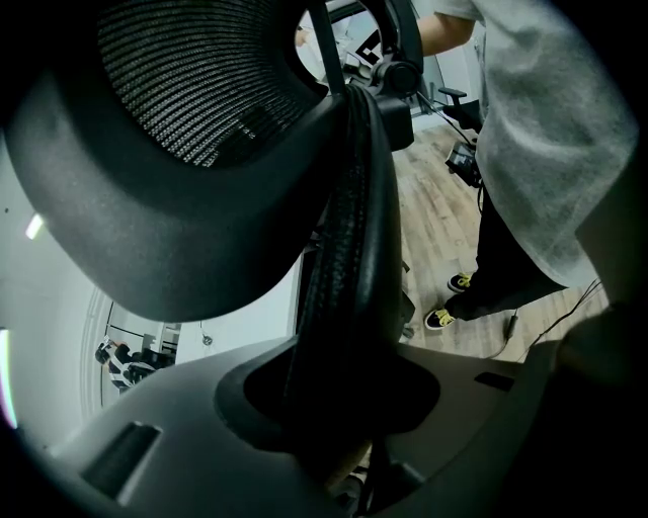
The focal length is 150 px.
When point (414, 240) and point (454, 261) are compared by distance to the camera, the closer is point (454, 261).
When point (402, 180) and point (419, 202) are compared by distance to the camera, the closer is point (419, 202).
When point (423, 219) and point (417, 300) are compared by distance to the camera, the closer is point (417, 300).
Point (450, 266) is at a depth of 81.8 cm.
